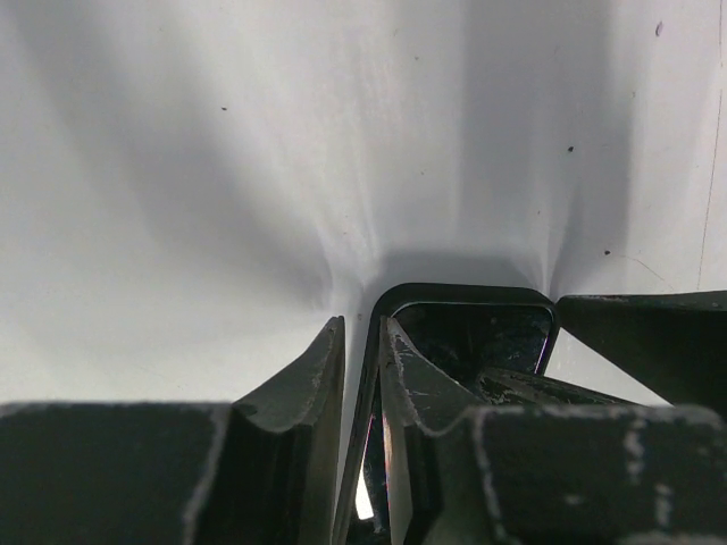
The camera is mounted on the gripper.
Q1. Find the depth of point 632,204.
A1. 171mm

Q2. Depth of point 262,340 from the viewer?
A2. 152mm

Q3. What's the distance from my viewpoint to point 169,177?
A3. 125mm

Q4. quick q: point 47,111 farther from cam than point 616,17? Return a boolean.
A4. false

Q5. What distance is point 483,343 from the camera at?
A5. 164mm

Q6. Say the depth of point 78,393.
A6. 143mm

